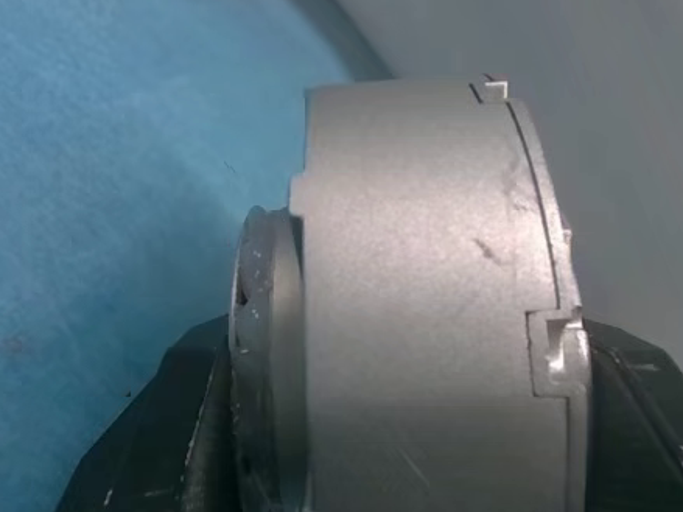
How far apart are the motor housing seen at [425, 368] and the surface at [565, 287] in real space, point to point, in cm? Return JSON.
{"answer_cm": 2.0}

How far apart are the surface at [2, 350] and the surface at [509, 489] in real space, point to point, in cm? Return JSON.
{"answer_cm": 7.6}

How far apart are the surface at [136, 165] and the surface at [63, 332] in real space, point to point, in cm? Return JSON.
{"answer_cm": 6.2}

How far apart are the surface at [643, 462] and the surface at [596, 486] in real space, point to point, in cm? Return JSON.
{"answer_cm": 1.1}

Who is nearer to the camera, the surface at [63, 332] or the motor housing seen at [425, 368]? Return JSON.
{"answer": "motor housing seen at [425, 368]"}

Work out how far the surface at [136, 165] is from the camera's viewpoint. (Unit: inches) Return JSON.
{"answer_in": 6.1}

